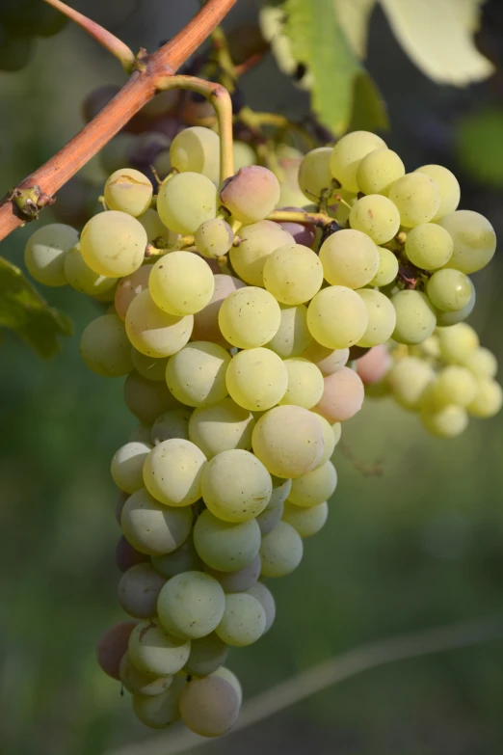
Query: Measure the width of the yellow-green grape seen at (288, 441) from the image. (in metres)
Result: 0.016m
Query: What would you say the width of the green grape seen at (235, 486) is?
Options: 0.029m | 0.016m
Result: 0.016m
Query: What gripper opening do I need for the grape bunch seen at (256, 377)?
Options: 0.228m | 0.106m | 0.049m | 0.491m
Result: 0.106m
Query: Give me the depth of the green grape seen at (235, 486).
Options: 0.466m | 0.247m | 0.131m
Result: 0.247m
Query: What's the length of the vector from the yellow-green grape seen at (288, 441) to the grape bunch seen at (256, 377)? (in metres)
Result: 0.016m
